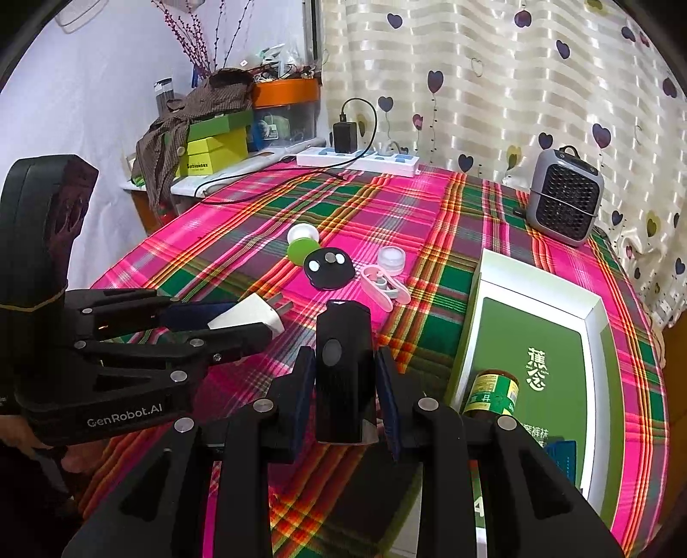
Q1. So is pixel (551,301) further from the camera than 97 millimetres, would you say?
A1. yes

Q2. How far away from the viewer does pixel (316,497) sit? No need to be exact.
A2. about 115 millimetres

Q3. pixel (260,440) further from lens than pixel (244,137)
A3. no

Q4. Judging from the image, how far is pixel (219,162) from pixel (316,497)? No need to be exact.
A4. about 683 millimetres

Q5. Range to pixel (219,162)? No need to be exact.
A5. about 557 millimetres

Q6. What's the distance from my viewpoint to pixel (196,263)? No need to be exact.
A6. about 280 millimetres

Q7. What's the camera depth reading for pixel (154,416)? No need to be exact.
A7. about 69 millimetres

Q8. Tell me the distance between pixel (244,137) and pixel (260,440). No need to be exact.
A8. about 743 millimetres

